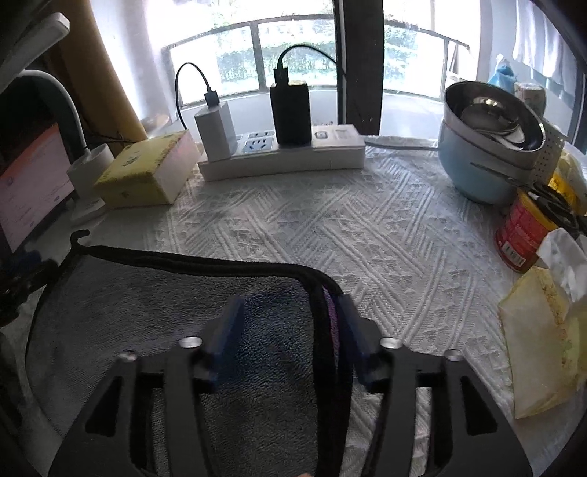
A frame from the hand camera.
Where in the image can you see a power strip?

[283, 157]

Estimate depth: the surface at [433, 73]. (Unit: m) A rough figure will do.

I'd estimate 1.18 meters.

